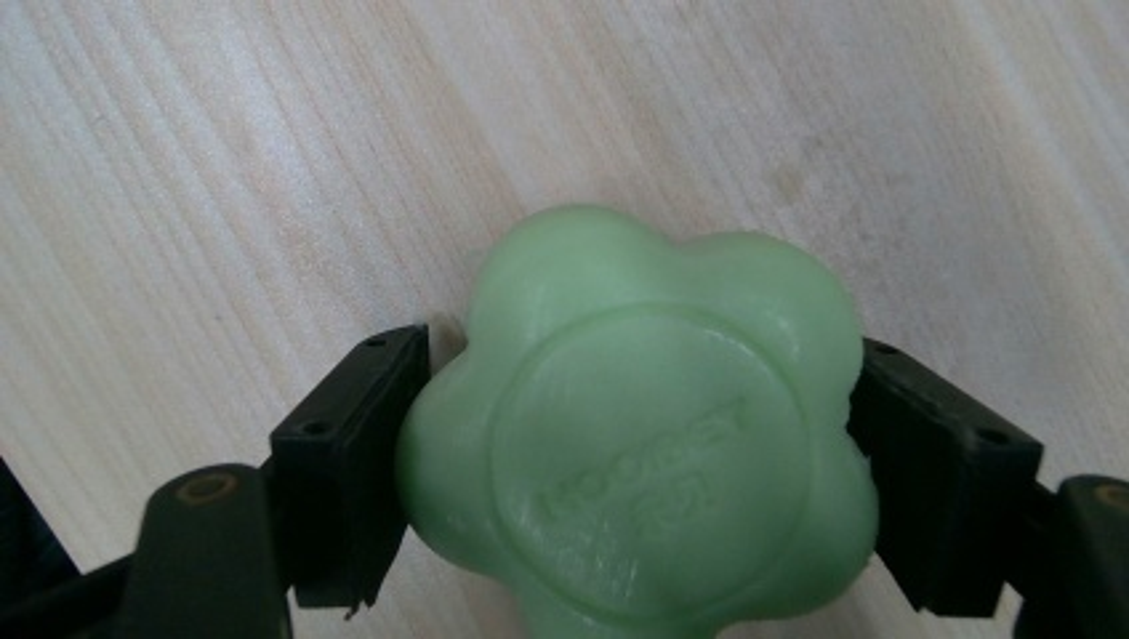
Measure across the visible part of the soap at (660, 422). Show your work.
Real span ~ 4.9 cm
Endpoints: (406, 422), (845, 422)
Span in pixels = 845 - 406 = 439 px
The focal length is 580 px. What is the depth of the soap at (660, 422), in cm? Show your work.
Depth = focal length * real span / span in pixels = 580 * 4.9 / 439 = 6.5 cm
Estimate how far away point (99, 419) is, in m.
0.105
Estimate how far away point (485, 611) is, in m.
0.108
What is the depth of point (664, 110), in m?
0.098
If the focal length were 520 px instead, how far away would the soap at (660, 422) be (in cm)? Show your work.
Depth = focal length * real span / span in pixels = 520 * 4.9 / 439 = 5.8 cm
